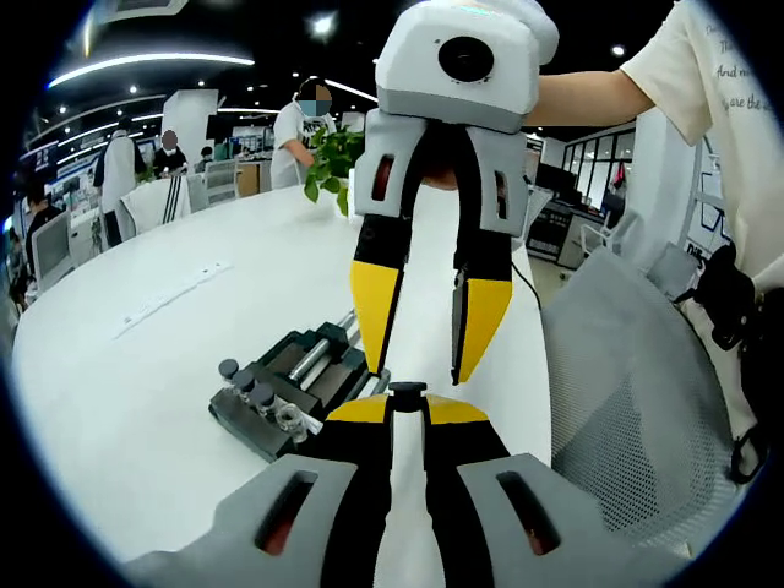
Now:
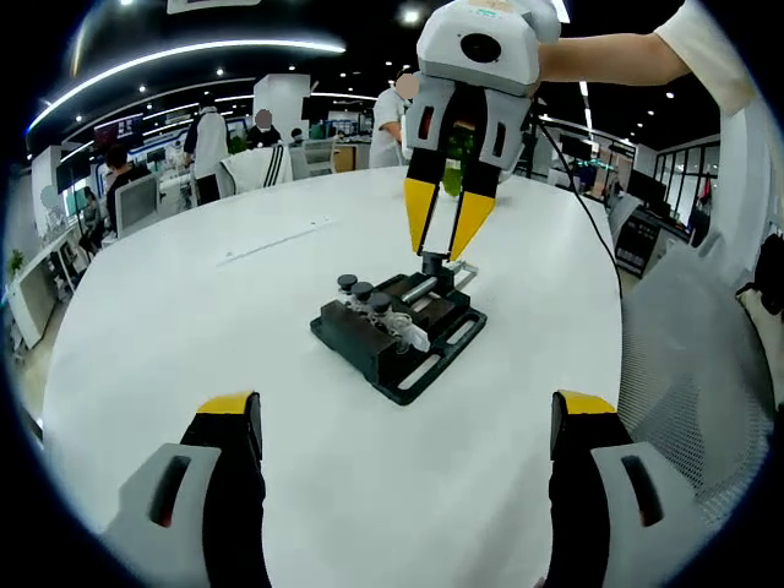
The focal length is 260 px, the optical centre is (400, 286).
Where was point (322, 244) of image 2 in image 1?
[214, 297]
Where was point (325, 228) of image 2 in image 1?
[217, 275]
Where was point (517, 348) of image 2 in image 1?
hidden
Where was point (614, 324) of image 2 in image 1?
[535, 344]
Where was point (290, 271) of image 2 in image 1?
[184, 337]
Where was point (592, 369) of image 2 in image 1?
[516, 406]
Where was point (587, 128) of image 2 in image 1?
hidden
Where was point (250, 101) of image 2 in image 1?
[159, 120]
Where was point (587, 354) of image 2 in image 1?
[508, 390]
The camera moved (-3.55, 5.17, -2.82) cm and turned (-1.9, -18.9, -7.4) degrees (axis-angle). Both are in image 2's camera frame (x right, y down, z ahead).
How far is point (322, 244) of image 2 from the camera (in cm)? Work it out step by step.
Match in image 1: (214, 297)
Lens distortion: too large to triangulate
Depth ≈ 46.1 cm
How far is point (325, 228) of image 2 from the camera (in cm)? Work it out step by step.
Match in image 1: (217, 275)
Lens distortion: too large to triangulate
Depth ≈ 52.8 cm
